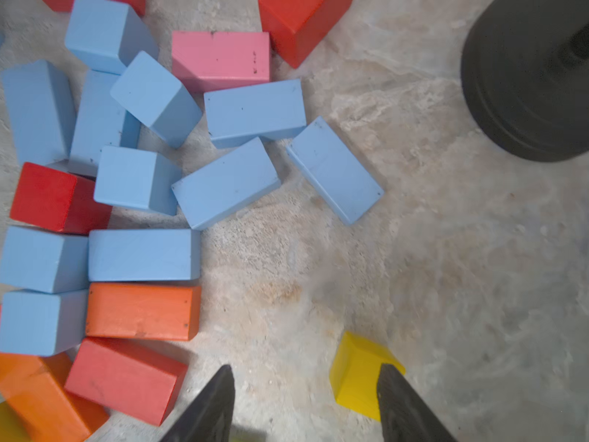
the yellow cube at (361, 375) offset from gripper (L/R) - 3 cm to the right
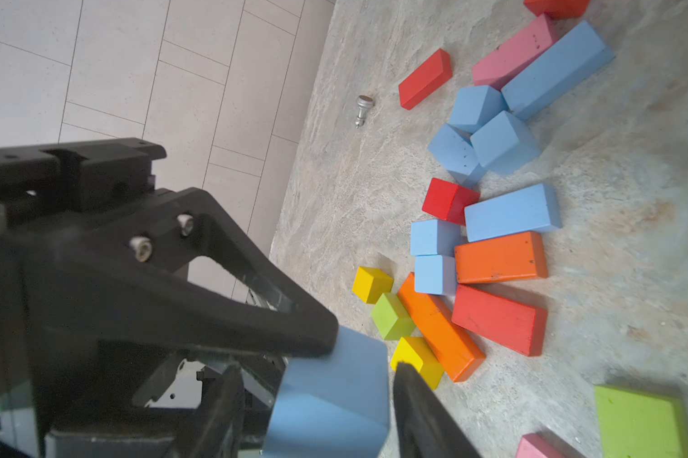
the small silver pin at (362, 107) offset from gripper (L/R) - 6 cm to the right
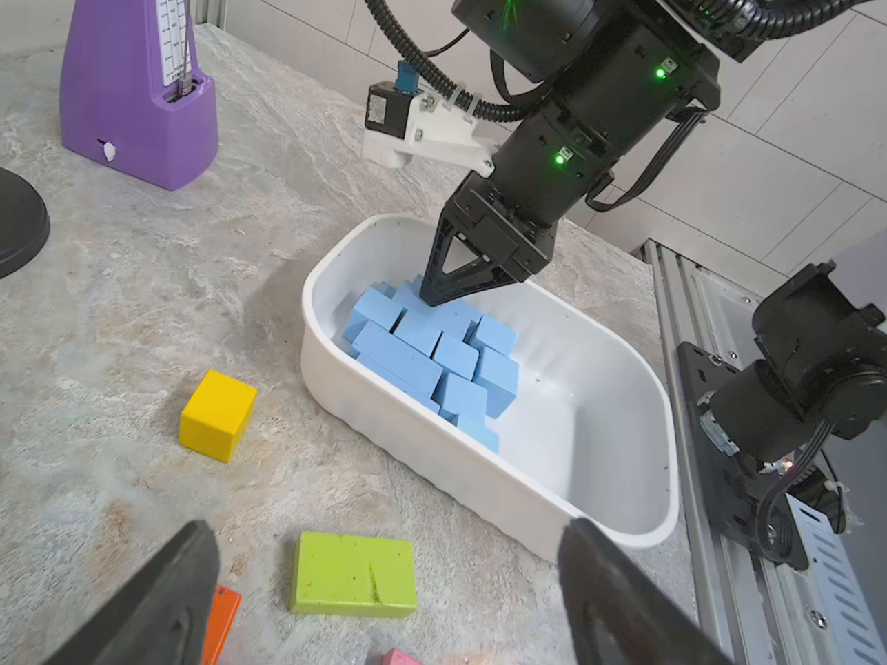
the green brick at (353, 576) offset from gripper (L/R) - 2 cm to the left
